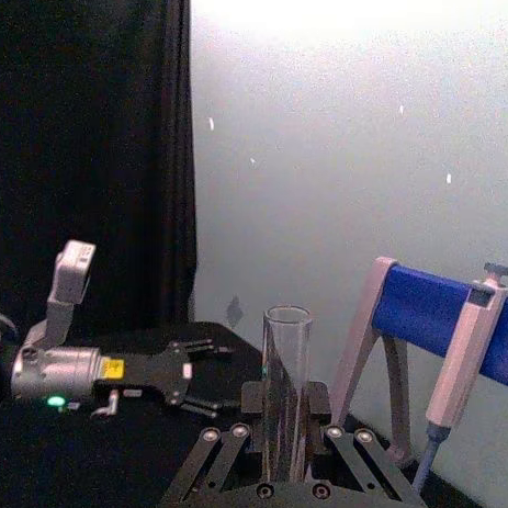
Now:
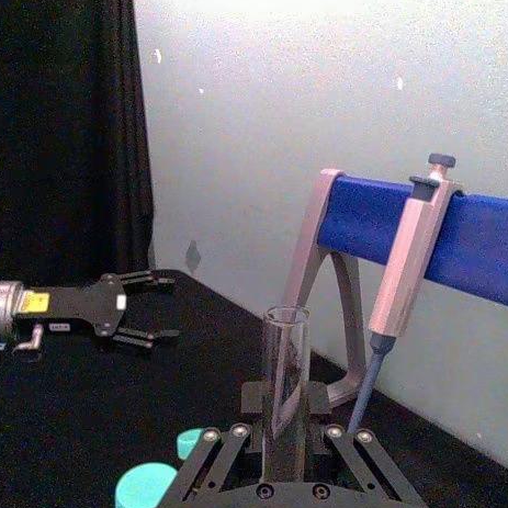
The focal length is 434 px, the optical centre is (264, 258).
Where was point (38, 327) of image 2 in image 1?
[115, 393]
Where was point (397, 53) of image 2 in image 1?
[446, 152]
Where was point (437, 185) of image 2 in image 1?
[492, 293]
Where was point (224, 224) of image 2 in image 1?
[268, 286]
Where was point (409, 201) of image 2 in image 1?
[466, 305]
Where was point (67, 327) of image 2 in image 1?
[139, 393]
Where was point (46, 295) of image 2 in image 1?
[121, 362]
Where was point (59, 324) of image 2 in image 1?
[132, 390]
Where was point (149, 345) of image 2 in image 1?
[214, 415]
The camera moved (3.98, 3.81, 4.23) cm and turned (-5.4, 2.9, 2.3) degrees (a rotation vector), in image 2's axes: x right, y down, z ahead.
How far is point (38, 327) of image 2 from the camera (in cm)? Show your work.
In image 1: (115, 393)
Lens distortion: small
With the camera's turn undone = (115, 393) rotated by (5.4, -2.9, -2.3) degrees = (99, 358)
Parallax in x = 99 - 38 = 61 px
Pixels from centre = 99 - 264 = -165 px
Depth = (focal length * move right - pixels from centre * move ahead) / parallax = (434 * 3.98 - (-165) * 4.23) / 61 = (1727.32 - (-697.95)) / 61 = 2425.27 / 61 = 39.8 cm
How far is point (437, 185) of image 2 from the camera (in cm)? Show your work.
In image 1: (492, 293)
Lens distortion: small
With the camera's turn undone = (492, 293) rotated by (5.4, -2.9, -2.3) degrees = (465, 243)
Parallax in y = 243 - 185 = 58 px
Pixels from centre = 243 - 258 = -15 px
Depth = (focal length * move down - pixels from centre * move ahead) / parallax = (434 * 3.81 - (-15) * 4.23) / 58 = (1653.54 - (-63.45)) / 58 = 1716.99 / 58 = 29.6 cm
